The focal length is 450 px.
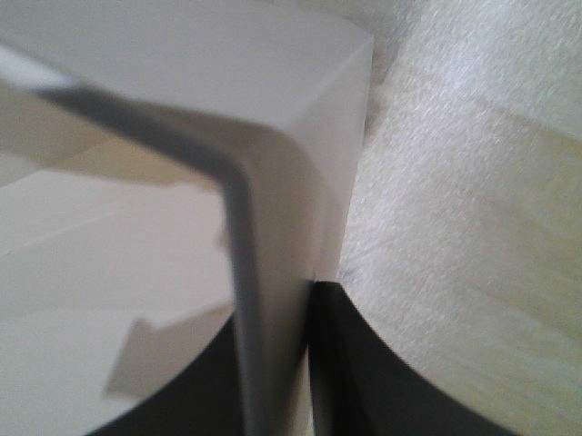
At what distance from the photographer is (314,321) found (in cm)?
10.5

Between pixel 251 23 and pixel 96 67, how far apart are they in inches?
3.80

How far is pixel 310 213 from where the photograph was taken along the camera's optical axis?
9.3cm

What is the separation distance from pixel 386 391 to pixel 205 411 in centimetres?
2.7

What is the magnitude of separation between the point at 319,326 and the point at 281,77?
53mm

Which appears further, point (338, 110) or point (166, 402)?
point (338, 110)

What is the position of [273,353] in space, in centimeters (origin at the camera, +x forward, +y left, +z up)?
(11.8, 0.5, -4.0)

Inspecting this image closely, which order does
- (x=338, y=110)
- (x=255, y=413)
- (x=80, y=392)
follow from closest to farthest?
1. (x=255, y=413)
2. (x=338, y=110)
3. (x=80, y=392)

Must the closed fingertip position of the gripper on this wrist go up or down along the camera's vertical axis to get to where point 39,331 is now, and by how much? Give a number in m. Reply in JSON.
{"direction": "down", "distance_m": 0.049}

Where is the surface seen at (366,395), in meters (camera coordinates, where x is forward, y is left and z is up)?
(0.068, -0.011, -0.029)

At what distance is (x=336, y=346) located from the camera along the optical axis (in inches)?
3.37

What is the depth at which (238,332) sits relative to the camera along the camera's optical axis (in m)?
0.089

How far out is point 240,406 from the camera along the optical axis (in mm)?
65

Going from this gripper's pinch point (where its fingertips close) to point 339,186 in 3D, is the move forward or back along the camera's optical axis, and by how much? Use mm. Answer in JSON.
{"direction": "forward", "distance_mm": 24}

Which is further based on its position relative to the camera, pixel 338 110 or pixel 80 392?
pixel 80 392

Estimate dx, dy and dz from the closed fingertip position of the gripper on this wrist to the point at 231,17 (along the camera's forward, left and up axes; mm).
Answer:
(33, 21, 93)

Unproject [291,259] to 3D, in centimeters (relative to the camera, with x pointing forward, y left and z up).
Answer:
(8.0, 0.0, -1.0)

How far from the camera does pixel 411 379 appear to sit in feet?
0.240

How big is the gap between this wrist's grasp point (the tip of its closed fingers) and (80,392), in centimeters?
17.6

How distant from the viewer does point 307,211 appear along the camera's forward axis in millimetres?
88

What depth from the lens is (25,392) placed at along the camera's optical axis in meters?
0.237

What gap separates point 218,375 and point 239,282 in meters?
0.022

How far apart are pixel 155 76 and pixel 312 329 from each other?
0.228ft

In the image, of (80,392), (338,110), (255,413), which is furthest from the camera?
(80,392)

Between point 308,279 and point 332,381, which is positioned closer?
point 332,381

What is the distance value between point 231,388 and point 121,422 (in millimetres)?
16

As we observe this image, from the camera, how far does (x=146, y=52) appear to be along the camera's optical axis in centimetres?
7.9
